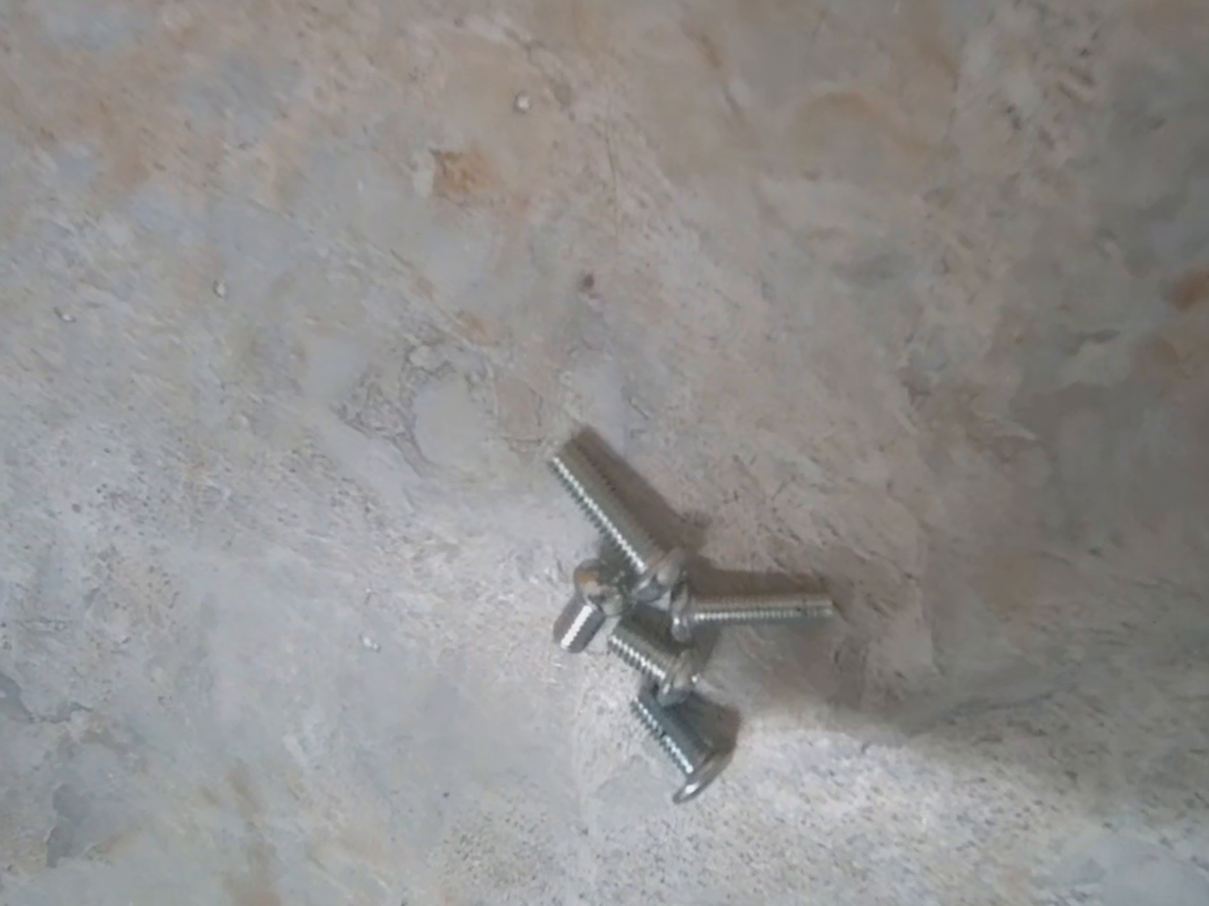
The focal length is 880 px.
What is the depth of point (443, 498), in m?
0.135
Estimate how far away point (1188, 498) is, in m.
0.112
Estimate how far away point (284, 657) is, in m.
0.148
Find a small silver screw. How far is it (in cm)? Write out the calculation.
Pixel: (751, 604)
Edge pixels: (668, 611), (836, 611)
Apparent size = 836 - 668 = 168 px
True size ≈ 2.3 cm
Distance = focal length × true size / apparent size = 880 × 2.3 / 168 = 12.0 cm
